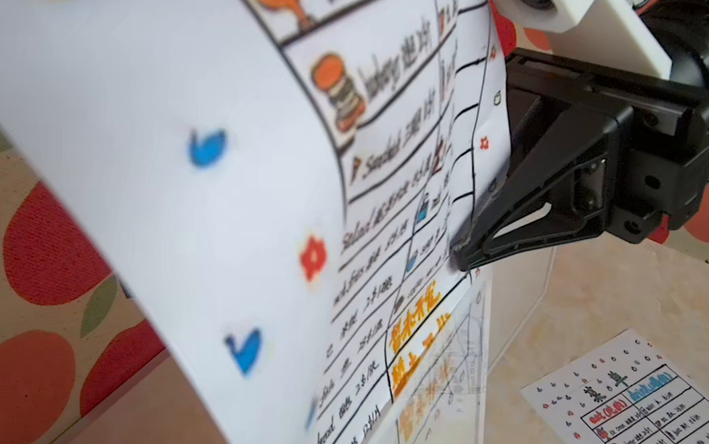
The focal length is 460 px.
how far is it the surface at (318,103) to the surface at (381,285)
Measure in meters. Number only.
0.069
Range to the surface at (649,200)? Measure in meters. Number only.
0.207
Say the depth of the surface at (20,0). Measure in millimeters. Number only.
39
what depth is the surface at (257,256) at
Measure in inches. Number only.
2.4
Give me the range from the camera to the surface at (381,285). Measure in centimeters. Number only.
13.0
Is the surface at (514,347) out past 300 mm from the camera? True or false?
True.
